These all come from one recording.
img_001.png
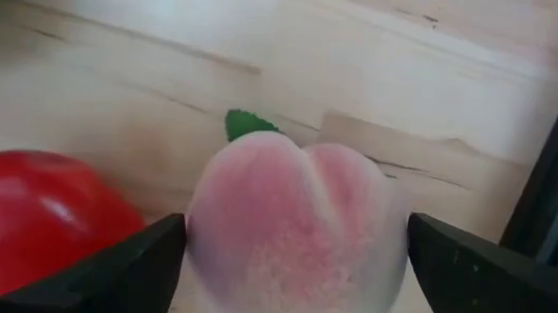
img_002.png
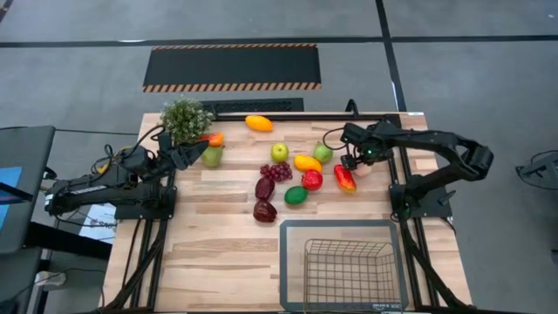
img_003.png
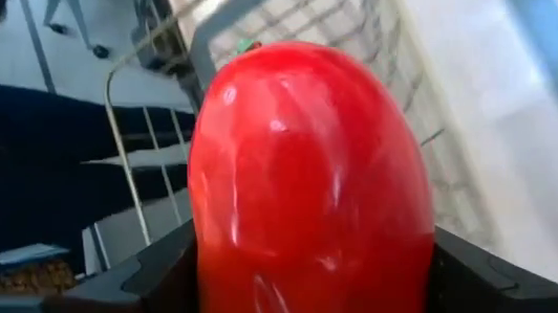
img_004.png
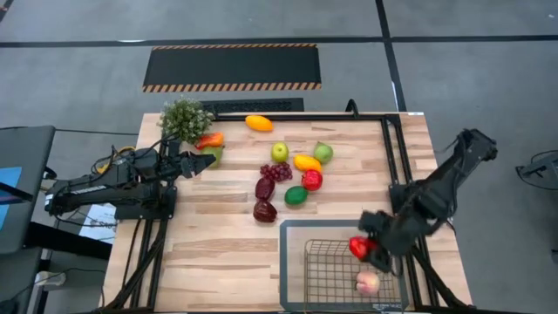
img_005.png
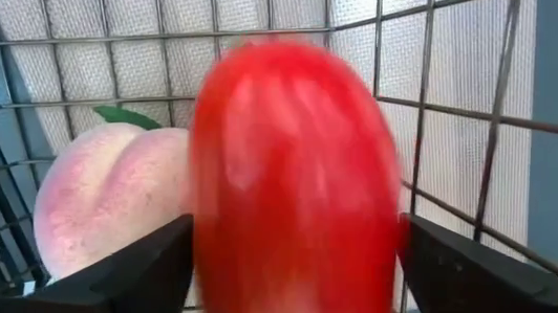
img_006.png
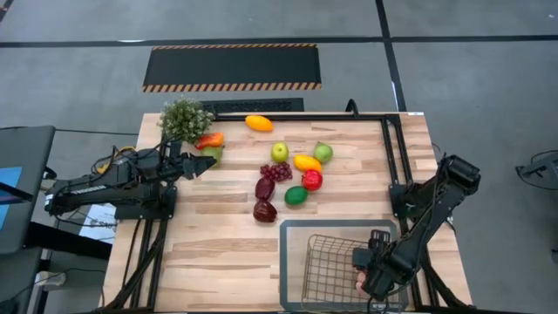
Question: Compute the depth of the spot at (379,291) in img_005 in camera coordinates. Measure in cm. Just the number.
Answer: 9.1

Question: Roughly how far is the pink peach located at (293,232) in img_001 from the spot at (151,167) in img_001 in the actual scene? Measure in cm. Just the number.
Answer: 6.9

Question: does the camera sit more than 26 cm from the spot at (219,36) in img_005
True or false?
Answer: False

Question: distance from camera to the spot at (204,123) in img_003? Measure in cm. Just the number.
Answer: 7.4

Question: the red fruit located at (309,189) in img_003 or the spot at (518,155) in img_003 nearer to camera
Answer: red fruit located at (309,189) in img_003

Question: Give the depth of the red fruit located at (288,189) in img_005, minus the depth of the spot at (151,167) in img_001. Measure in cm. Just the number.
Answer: -5.2

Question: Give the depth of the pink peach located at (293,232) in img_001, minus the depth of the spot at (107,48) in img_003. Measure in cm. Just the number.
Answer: -142.0

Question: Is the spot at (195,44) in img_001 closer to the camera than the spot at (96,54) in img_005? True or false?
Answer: True

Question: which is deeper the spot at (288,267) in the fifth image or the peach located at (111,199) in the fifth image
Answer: peach located at (111,199) in the fifth image

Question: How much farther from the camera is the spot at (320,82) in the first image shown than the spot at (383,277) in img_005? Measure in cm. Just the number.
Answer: 4.7

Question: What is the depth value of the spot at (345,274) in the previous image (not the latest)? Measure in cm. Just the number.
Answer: 8.7

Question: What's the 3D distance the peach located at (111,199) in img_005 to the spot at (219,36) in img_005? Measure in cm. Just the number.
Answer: 8.7

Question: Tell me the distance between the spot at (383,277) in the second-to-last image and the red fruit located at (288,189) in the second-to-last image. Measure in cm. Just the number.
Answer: 3.7

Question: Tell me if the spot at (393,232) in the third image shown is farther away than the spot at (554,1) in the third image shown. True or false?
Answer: False

